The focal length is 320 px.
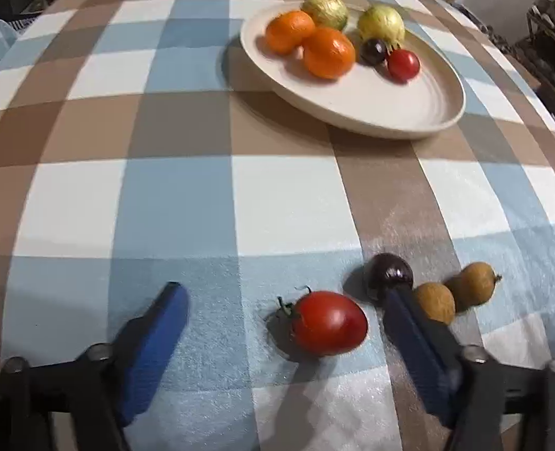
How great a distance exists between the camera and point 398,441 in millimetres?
137

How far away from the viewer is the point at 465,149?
0.258m

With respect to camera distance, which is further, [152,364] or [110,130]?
[110,130]

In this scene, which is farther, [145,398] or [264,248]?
[264,248]

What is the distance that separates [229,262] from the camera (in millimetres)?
177

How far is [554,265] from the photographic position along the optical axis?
20.8 cm

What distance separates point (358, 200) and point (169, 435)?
0.593 ft

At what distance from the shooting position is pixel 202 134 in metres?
0.220

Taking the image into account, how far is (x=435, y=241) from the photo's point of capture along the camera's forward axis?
0.203 meters

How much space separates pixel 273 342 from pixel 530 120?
16.96 inches

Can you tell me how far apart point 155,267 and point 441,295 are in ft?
0.507

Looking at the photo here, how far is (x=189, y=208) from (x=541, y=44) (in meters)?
2.093

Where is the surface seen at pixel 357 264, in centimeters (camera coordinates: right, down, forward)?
(4.7, 2.4, 18.7)

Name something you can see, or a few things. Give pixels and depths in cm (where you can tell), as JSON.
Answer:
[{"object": "plate", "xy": [425, 119]}, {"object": "tomato", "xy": [328, 322], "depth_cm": 14.0}]

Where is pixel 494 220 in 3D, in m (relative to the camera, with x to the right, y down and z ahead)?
(0.177, -0.001, 0.221)

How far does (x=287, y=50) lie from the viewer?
0.870 ft

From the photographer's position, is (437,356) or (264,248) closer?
(437,356)

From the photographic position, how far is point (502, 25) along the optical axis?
1.651m
